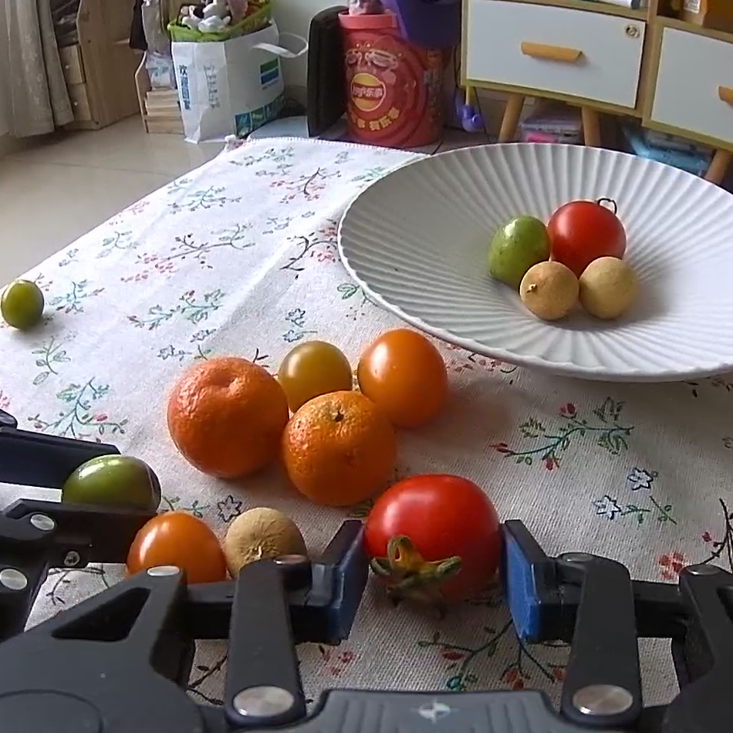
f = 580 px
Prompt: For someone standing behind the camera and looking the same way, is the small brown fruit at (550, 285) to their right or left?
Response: right

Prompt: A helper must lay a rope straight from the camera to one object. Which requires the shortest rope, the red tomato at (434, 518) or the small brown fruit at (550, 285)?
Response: the red tomato

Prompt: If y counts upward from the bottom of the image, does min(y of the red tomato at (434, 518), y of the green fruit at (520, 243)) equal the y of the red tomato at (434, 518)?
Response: yes

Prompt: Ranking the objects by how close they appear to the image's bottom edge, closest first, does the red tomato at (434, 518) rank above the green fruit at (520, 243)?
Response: yes

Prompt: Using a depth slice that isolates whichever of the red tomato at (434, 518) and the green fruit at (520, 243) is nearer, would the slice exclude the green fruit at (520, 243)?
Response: yes

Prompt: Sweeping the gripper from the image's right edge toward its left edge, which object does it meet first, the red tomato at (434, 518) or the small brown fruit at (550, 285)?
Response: the small brown fruit

